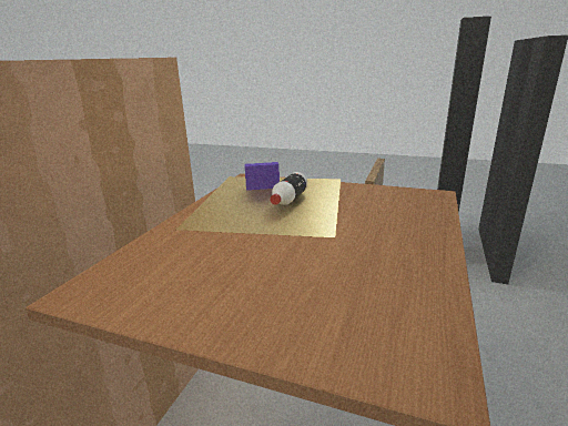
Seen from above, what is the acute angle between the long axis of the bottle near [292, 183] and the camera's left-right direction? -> 65°
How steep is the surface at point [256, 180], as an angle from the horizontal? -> 90°
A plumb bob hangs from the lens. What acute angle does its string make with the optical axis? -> 67°
